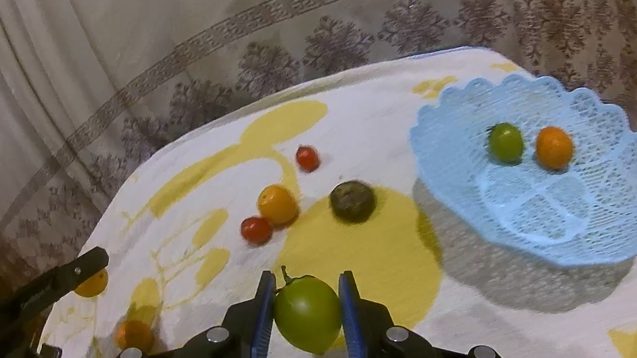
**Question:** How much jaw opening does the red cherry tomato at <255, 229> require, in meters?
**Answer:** 0.030

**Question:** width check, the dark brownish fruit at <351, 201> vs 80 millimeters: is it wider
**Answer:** No

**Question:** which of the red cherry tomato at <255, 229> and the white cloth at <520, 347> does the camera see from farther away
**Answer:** red cherry tomato

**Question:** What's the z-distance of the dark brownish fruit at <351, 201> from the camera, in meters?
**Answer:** 0.243

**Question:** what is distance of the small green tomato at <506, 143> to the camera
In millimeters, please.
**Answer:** 197

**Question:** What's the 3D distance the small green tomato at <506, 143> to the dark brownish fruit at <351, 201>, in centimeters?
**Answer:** 14.6

